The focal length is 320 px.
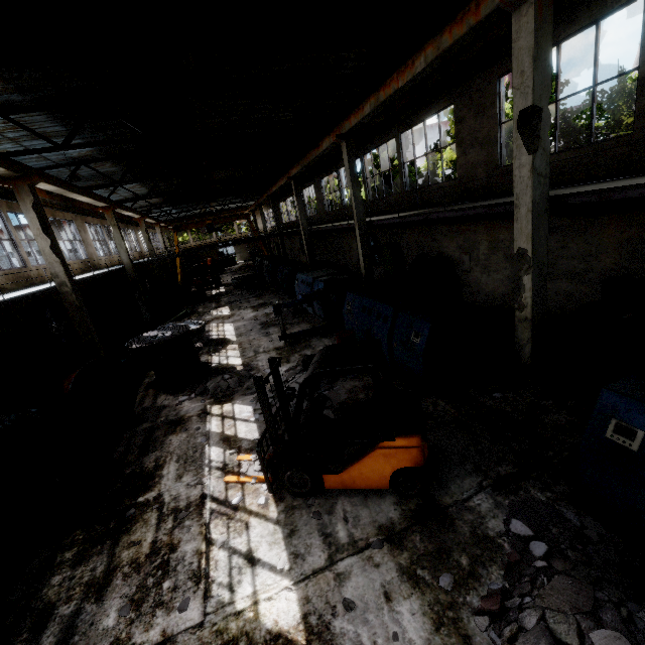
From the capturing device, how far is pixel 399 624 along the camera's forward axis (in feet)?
12.1

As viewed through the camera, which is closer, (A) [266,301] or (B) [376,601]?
(B) [376,601]

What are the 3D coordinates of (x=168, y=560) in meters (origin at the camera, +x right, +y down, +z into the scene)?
(-2.38, 3.68, 4.98)

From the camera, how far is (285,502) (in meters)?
5.62

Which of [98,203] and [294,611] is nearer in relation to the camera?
[294,611]

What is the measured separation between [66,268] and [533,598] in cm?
1558

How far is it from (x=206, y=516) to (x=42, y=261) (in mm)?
76882

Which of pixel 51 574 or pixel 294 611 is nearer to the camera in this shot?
pixel 294 611

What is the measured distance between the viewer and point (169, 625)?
4125 mm

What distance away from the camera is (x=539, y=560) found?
3.90m

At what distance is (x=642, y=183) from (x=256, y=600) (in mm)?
8740

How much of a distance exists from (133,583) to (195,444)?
3137mm

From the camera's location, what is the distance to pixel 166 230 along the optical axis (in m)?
45.2

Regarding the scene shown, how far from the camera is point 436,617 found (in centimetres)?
368

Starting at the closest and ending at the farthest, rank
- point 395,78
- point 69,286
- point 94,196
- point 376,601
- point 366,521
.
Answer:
1. point 376,601
2. point 366,521
3. point 395,78
4. point 69,286
5. point 94,196

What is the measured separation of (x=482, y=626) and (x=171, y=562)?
431cm

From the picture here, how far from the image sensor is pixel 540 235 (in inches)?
279

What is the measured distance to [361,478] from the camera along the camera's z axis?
5.26 metres

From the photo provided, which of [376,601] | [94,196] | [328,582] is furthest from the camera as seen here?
[94,196]

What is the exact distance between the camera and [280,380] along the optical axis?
6.11m

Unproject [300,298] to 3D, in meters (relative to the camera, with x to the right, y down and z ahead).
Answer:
(-0.89, -0.97, 13.27)

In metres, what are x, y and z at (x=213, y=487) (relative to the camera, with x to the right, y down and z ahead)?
(-2.14, 3.22, 6.30)

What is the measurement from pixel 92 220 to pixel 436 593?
103 ft
